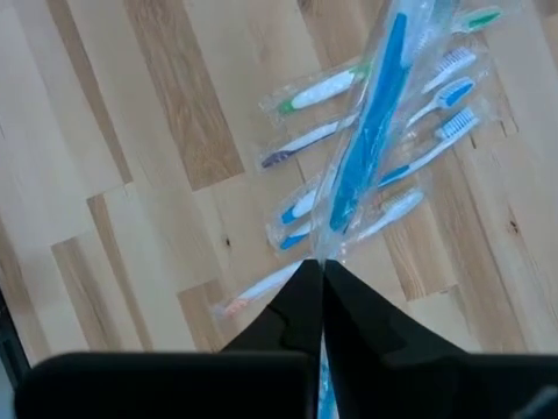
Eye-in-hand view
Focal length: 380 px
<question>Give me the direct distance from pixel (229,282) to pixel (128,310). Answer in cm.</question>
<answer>8.9 cm.</answer>
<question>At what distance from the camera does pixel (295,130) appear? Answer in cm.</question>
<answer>30.8 cm.</answer>
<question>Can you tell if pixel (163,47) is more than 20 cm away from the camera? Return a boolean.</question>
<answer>True</answer>
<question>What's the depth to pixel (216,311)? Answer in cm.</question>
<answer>31.5 cm.</answer>
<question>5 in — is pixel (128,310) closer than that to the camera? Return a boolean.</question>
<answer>False</answer>
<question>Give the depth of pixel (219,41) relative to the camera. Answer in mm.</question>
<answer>310 mm.</answer>
